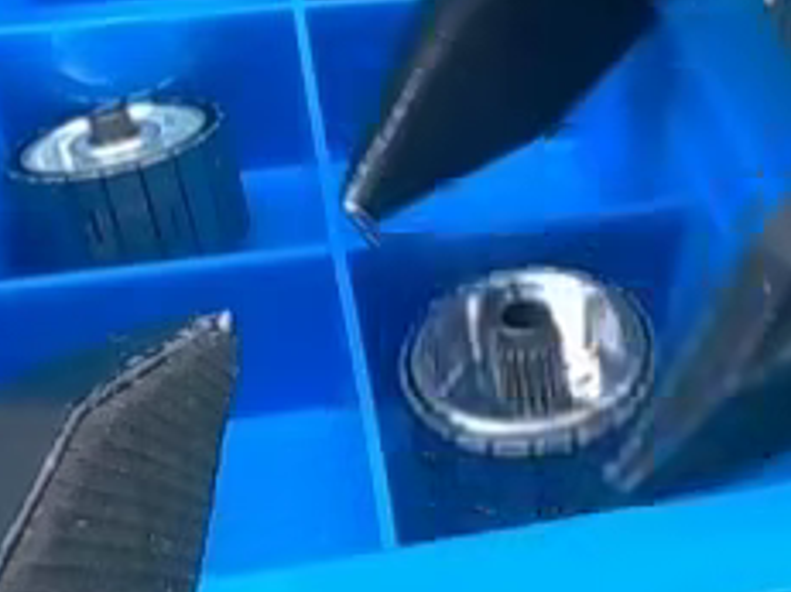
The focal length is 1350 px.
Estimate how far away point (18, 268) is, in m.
0.20
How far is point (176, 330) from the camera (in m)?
0.10
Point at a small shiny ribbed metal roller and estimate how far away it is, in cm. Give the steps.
Position in the image: (128, 179)
Edge pixels: (16, 196), (236, 167)
Apparent size = sqrt((236 - 16)^2 + (196 - 167)^2) = 222 px
Physical size ≈ 3.4 cm
Depth = focal length * physical size / apparent size = 1350 * 3.4 / 222 = 20.7 cm
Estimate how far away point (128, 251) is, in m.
0.20
